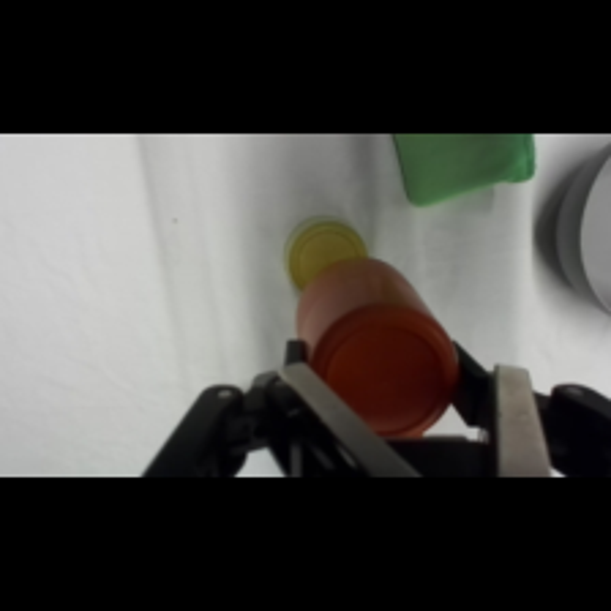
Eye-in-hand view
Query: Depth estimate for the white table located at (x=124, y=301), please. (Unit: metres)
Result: 0.326
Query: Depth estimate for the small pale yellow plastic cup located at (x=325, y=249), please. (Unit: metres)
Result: 0.226
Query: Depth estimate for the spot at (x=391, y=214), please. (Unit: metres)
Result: 0.305
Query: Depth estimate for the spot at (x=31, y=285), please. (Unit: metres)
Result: 0.325
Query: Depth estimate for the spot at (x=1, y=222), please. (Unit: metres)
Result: 0.315
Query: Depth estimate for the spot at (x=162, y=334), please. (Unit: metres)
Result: 0.331
